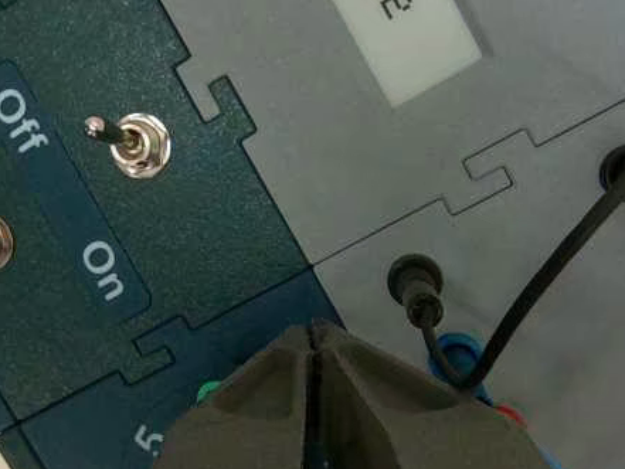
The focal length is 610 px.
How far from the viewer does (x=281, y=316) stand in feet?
0.532

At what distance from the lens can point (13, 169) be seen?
0.531 feet

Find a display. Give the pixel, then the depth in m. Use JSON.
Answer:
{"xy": [391, 0], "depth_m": 0.149}

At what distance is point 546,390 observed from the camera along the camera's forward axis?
0.159 m

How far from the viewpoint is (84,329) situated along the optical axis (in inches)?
6.57

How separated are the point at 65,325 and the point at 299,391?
0.098 metres

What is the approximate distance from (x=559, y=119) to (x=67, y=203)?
12.9cm

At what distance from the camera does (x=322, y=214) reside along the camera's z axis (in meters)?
0.158

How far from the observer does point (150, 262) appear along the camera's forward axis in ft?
0.534

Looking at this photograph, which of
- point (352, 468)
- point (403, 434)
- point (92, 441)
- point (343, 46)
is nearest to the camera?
point (403, 434)

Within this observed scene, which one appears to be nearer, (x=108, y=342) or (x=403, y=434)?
(x=403, y=434)

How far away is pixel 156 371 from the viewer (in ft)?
0.549

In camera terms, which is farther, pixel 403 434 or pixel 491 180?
pixel 491 180

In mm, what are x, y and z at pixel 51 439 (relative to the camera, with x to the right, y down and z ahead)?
(-77, 61, 173)

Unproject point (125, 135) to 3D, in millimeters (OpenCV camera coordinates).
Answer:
(-47, -25, 147)

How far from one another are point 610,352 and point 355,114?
0.088 meters

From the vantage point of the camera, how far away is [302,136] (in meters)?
0.155

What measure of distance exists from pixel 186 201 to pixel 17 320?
6.2cm
